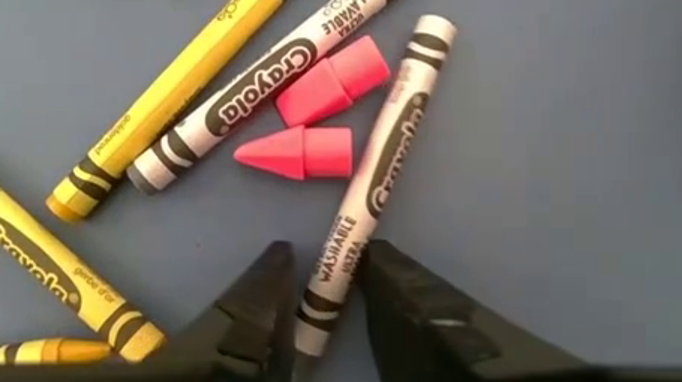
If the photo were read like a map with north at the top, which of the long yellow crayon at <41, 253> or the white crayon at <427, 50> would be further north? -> The white crayon
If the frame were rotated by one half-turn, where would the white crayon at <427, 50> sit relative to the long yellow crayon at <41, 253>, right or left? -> Left
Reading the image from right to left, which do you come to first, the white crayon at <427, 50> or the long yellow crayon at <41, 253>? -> The white crayon
